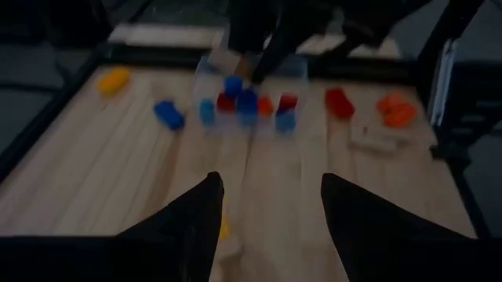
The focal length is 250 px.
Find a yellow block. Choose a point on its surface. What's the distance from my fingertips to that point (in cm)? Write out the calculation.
Where the fingertips would meet: pixel (276, 187), depth: about 11.0 cm
Yellow block: pixel (114, 81), depth: about 53.3 cm
Forward = object depth - fingertip depth = 53.3 - 11.0 = 42.3 cm
Right of the fingertips: about -30.3 cm
Down from the fingertips: about -14.9 cm
Total distance = sqrt(forward^2 + right^2 + down^2) = sqrt(42.3^2 + (-30.3)^2 + (-14.9)^2) = 54.1 cm
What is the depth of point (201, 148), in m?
0.445
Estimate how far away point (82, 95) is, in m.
0.536
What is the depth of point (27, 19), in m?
2.081
